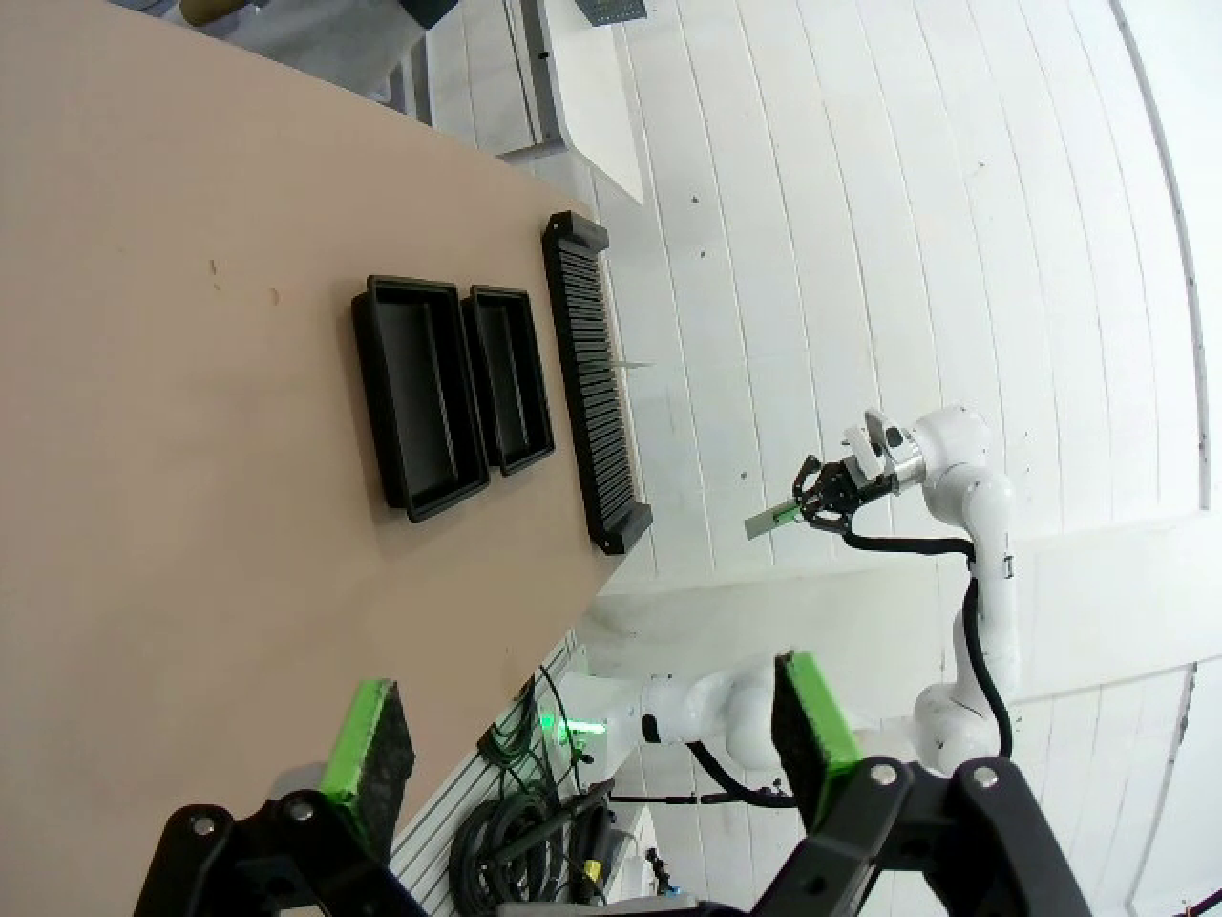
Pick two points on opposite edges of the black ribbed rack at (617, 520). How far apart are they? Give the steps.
Physical size ≈ 47.7 cm
Edge pixels: (570, 213), (624, 552)
Size in the image = √((624 − 570)² + (552 − 213)²) = 343 px
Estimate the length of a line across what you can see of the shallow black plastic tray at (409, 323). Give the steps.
Physical size ≈ 19.1 cm
Edge pixels: (400, 280), (440, 511)
Size in the image = √((440 − 400)² + (511 − 280)²) = 234 px
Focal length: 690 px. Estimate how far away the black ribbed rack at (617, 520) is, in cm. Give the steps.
Depth = focal length × physical size ÷ size in the image = 690 × 47.7 ÷ 343 = 96.0 cm
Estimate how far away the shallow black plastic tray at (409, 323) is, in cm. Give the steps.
Depth = focal length × physical size ÷ size in the image = 690 × 19.1 ÷ 234 = 56.3 cm
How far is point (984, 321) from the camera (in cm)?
184.2
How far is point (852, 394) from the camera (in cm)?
198.6
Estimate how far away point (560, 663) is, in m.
1.15
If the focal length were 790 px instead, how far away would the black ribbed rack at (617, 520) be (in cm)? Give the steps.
Depth = focal length × physical size ÷ size in the image = 790 × 47.7 ÷ 343 = 109.9 cm
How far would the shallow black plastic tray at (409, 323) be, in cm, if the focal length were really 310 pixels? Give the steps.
Depth = focal length × physical size ÷ size in the image = 310 × 19.1 ÷ 234 = 25.3 cm
